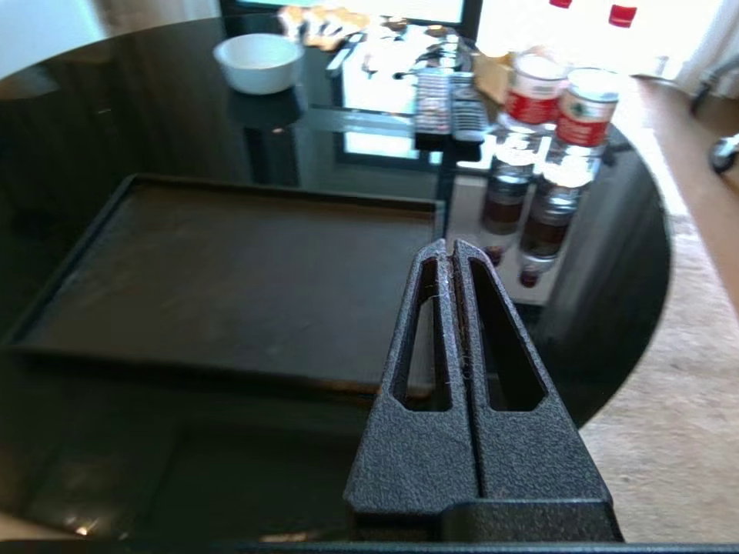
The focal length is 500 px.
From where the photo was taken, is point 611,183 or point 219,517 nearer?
point 219,517

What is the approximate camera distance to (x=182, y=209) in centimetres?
57.2

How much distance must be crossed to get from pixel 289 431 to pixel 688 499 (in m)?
0.744

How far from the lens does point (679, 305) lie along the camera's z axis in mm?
1063

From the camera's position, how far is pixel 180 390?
0.420 m

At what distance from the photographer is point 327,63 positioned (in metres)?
0.840

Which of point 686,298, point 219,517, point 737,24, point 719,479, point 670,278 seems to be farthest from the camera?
point 737,24

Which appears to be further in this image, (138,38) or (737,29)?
(737,29)

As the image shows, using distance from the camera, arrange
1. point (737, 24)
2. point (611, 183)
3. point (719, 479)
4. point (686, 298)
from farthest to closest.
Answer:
point (737, 24)
point (686, 298)
point (719, 479)
point (611, 183)

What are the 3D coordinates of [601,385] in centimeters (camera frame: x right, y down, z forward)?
(20.4, 9.6, 42.4)

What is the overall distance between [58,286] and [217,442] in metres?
0.238

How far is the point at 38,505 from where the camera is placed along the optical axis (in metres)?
0.355

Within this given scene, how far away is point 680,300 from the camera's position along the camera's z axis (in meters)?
1.070

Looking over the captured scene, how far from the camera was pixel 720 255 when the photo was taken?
117.0 centimetres

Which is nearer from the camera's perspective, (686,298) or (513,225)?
(513,225)

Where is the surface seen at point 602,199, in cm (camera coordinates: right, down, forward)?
(29.2, -9.7, 61.0)

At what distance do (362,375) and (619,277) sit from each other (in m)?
0.298

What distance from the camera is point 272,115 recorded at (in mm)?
723

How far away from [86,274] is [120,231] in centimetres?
6.4

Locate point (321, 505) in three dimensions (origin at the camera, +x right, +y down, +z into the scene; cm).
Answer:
(-3.4, 16.4, 36.0)

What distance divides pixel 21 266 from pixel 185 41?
1.777 ft

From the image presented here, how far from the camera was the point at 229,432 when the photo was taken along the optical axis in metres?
0.394

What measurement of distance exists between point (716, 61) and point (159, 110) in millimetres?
1801
